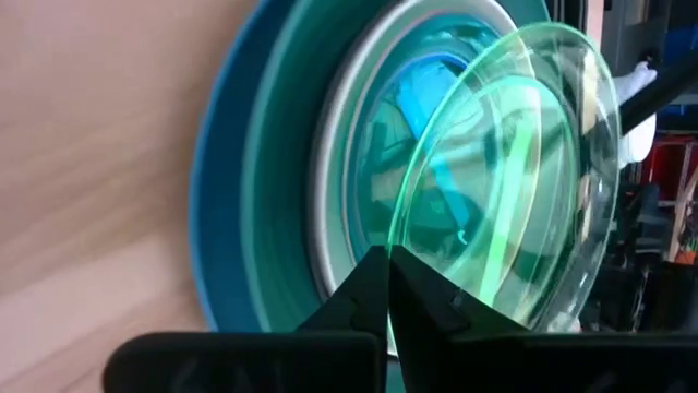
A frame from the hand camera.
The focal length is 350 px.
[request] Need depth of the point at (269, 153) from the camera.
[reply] About 4.7 in
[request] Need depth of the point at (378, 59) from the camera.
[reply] About 5.5 in
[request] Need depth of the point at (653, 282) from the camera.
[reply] About 12.2 in
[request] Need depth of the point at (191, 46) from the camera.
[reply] About 4.9 in
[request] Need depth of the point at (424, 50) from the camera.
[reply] About 6.3 in
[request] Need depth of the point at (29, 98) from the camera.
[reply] About 3.9 in
